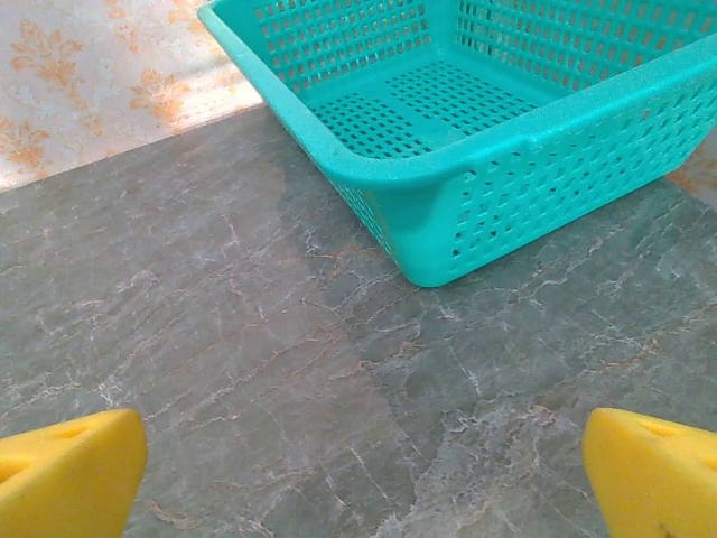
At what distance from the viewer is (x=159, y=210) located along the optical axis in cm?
35.3

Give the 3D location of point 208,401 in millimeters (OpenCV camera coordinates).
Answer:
(-77, 68, 219)

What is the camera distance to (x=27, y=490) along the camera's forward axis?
2.49 inches

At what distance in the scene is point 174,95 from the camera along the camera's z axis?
1.442 ft

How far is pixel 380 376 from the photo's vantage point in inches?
8.33

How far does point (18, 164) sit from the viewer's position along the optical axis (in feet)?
1.421

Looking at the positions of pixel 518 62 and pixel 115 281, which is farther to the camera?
pixel 518 62

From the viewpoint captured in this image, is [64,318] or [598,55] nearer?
[64,318]

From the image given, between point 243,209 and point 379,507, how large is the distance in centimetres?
23.3

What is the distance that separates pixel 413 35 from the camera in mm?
444

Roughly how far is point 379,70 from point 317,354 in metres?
0.332

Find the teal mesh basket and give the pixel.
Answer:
(471,147)

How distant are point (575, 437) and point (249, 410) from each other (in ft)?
0.477

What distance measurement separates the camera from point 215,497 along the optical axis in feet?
0.607

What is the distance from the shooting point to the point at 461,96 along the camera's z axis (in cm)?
38.7

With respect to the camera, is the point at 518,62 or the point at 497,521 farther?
the point at 518,62

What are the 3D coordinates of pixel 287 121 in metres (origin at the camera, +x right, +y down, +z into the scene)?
(-0.032, -0.061, 0.186)

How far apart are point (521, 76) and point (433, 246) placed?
256mm
